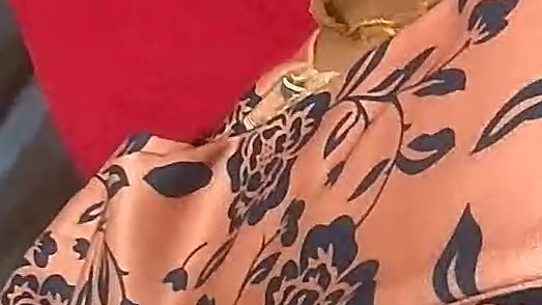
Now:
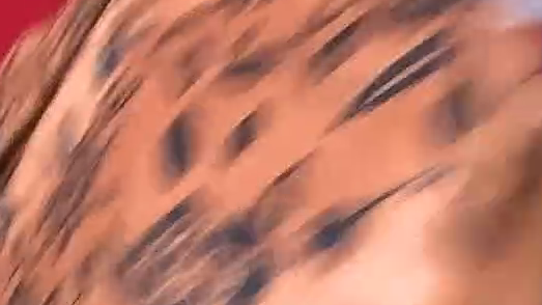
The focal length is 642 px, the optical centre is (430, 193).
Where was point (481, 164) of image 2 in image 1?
out of view
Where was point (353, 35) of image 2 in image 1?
out of view
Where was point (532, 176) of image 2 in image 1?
out of view
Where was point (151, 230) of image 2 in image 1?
out of view
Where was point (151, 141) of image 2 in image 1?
out of view
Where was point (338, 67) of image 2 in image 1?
out of view
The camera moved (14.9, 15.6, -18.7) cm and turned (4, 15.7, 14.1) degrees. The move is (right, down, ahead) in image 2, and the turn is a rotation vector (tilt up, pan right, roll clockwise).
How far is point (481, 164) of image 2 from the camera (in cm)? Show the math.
Match in image 1: out of view, so can't triangulate
Depth by eye ≈ 16.1 cm
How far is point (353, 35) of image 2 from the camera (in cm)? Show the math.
Match in image 1: out of view, so can't triangulate
Depth by eye ≈ 20.6 cm
